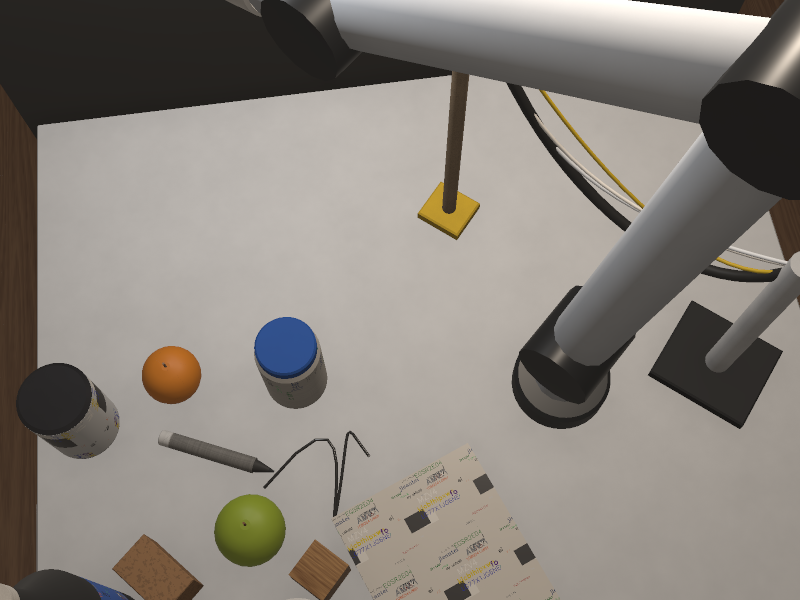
From the lens, the box at (156, 573) is about 95 cm away.
For the jar at (290, 362), the width is 7 cm.
The z-distance from the camera to the jar at (290, 362) is 96 cm.
